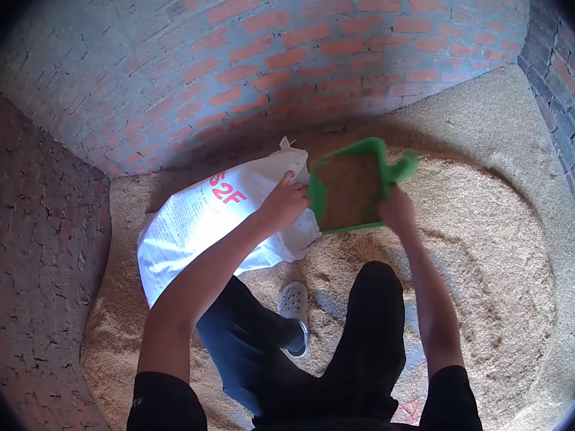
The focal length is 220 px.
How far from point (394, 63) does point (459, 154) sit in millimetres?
491

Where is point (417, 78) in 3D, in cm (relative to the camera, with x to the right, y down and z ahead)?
(57.0, -61.3, 70.6)

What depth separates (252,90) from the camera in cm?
77.3

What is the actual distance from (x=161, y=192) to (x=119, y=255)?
485 millimetres

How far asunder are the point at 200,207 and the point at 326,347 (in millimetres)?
673

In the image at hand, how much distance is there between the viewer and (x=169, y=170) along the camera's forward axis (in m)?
1.230

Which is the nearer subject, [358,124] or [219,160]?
[358,124]

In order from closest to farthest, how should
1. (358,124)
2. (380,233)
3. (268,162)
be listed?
1. (268,162)
2. (380,233)
3. (358,124)

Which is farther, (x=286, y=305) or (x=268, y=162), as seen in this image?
(x=286, y=305)

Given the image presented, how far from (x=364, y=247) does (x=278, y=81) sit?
72.8 cm

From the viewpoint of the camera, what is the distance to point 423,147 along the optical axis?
2.734 ft

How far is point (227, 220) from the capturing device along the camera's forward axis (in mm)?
700

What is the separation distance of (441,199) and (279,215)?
71.8cm

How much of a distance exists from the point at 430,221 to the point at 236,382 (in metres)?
0.875

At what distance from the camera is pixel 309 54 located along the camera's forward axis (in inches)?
24.89

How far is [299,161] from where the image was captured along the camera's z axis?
0.550 m

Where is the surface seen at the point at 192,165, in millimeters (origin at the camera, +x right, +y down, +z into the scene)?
(-581, -305, 1231)

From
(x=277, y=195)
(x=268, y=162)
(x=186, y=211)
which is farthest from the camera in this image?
(x=186, y=211)

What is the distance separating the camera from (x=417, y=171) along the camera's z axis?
30.06 inches

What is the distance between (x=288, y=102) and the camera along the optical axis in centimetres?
88.0

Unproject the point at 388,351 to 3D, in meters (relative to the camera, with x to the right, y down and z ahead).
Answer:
(0.245, 0.330, 0.419)

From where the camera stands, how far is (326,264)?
81.9cm

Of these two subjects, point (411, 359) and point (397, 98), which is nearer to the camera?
point (411, 359)
